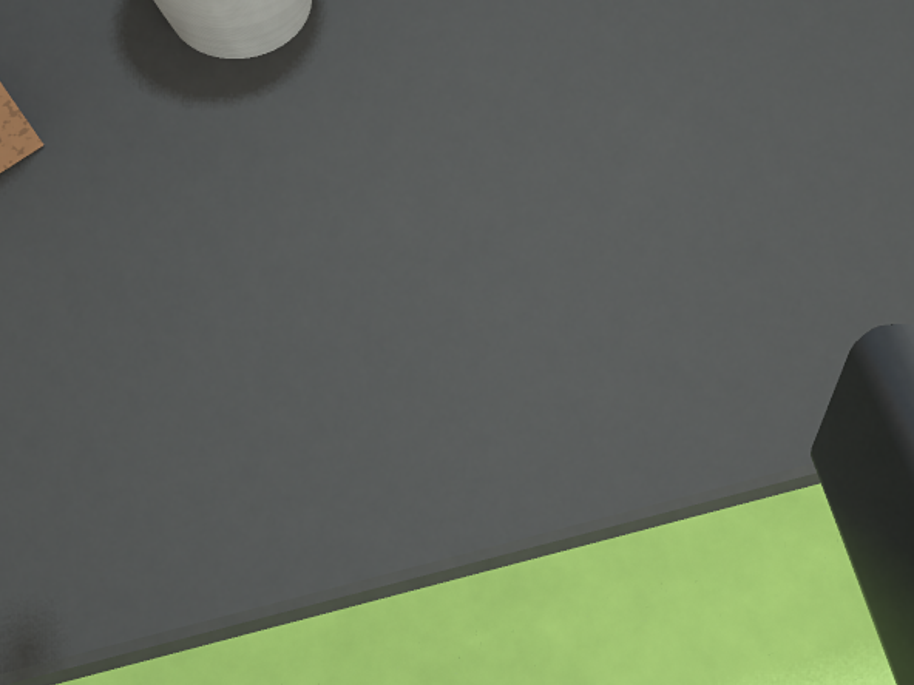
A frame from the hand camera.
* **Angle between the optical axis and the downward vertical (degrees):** 20 degrees
